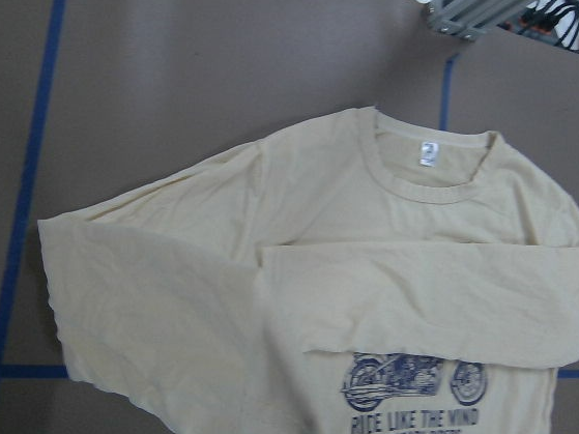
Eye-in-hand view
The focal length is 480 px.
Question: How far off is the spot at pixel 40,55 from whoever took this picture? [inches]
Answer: 15.5

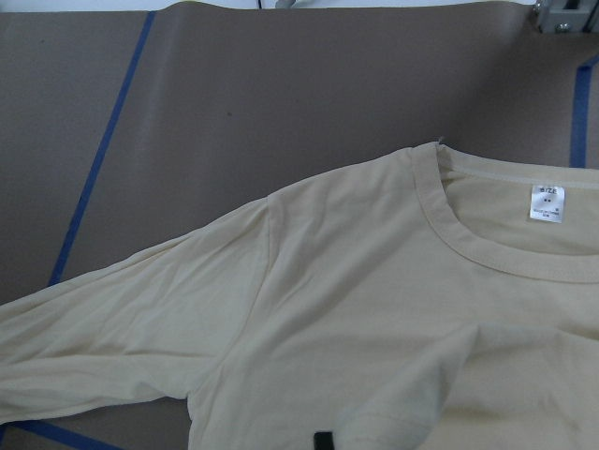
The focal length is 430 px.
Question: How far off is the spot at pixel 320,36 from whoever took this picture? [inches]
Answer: 15.4

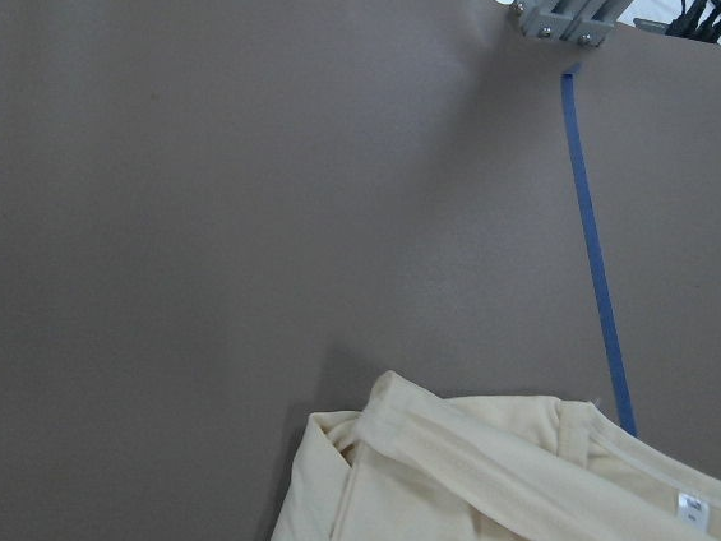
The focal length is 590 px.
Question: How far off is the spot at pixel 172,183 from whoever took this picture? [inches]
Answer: 13.0

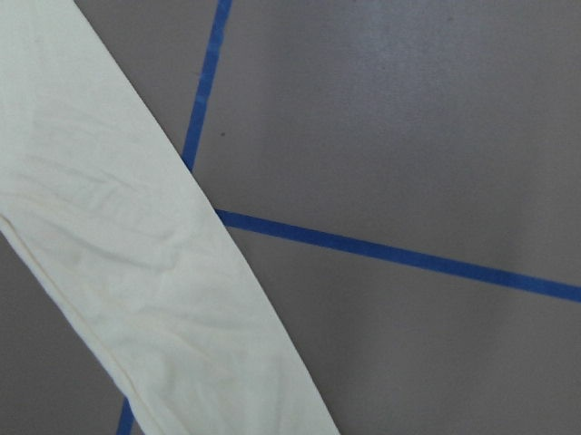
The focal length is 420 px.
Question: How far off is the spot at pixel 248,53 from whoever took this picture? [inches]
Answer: 11.6

